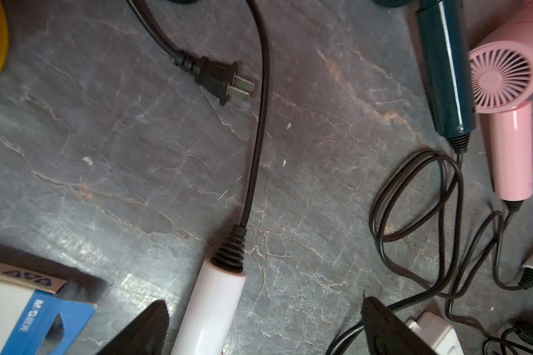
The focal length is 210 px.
The forward offset of the blue-and-white box at (12, 321) from the gripper's fingertips along the gripper's axis is 1.0 cm.
Of the two candidates, the white blow dryer at (212, 312) and the loose two-pin plug at (223, 79), the one nearest the TCP is the white blow dryer.
From the hand's current position, the blue-and-white box at (12, 321) is to the left.
In the tool frame, the up-or-down offset from the tool line to the blue-and-white box at (12, 321) is 2.5 cm down.
